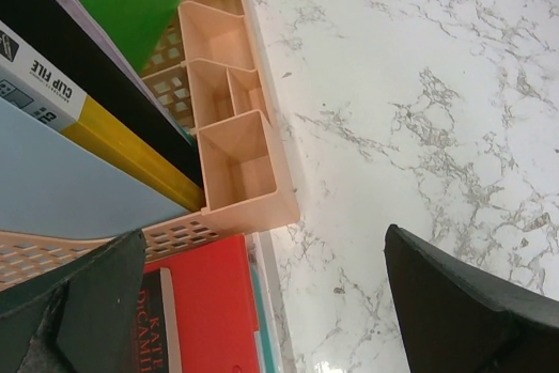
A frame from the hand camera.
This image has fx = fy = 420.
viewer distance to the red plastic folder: 382 millimetres
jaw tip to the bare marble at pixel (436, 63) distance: 372 millimetres
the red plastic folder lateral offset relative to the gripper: Left: 50 millimetres
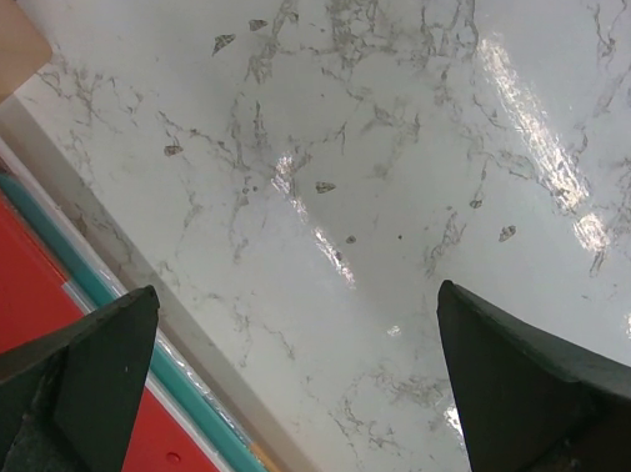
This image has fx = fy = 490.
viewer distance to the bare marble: 259 millimetres
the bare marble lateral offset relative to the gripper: Right: 14 millimetres
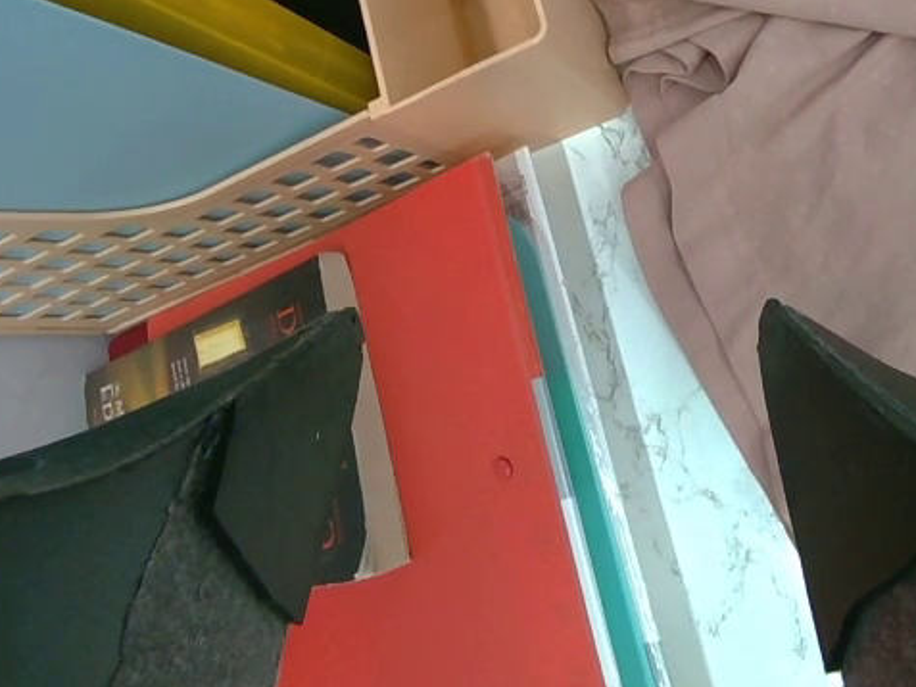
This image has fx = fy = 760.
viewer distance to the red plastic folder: 273 millimetres
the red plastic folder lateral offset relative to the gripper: Left: 28 millimetres
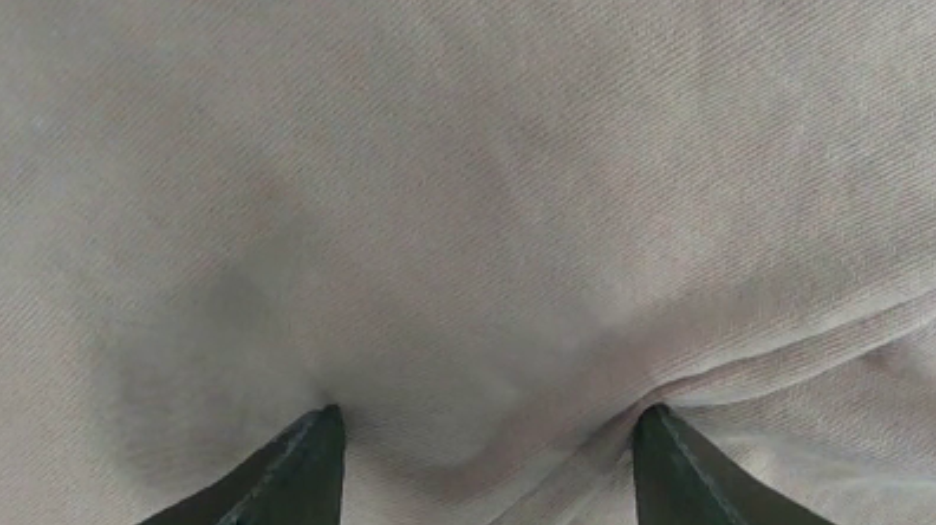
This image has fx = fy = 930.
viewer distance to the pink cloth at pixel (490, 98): 124 millimetres
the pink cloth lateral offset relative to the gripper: Right: 1 millimetre
